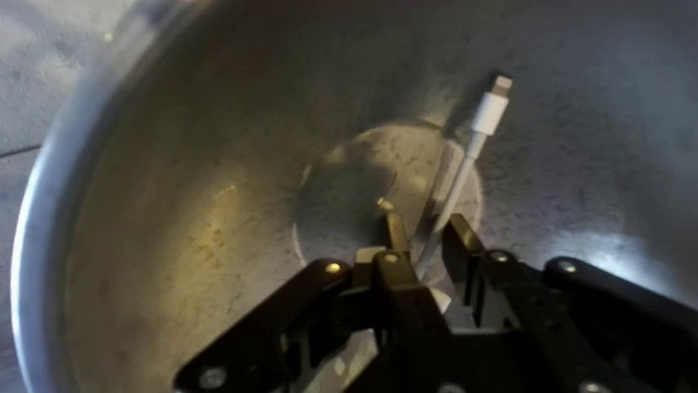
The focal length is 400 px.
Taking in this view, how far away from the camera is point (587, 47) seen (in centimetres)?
12.5

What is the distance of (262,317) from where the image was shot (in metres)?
0.10

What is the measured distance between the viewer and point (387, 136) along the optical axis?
0.16m

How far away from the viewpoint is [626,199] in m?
0.15

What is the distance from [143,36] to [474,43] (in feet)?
0.34

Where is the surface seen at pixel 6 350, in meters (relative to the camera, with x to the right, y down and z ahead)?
(-0.138, 0.060, 0.160)

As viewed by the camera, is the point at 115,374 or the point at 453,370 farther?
the point at 115,374

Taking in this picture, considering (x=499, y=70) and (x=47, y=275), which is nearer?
(x=47, y=275)

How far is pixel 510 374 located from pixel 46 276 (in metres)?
0.09

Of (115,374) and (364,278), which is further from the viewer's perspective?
(364,278)

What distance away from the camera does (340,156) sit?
0.16 meters

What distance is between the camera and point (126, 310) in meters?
0.10

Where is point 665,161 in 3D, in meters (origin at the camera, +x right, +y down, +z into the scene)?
(0.108, -0.013, 0.137)

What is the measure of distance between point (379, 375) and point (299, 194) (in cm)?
9.0

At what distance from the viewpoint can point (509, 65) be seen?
0.14 metres

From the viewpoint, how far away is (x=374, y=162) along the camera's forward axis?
6.46 inches

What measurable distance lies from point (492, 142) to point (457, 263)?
5.3 centimetres

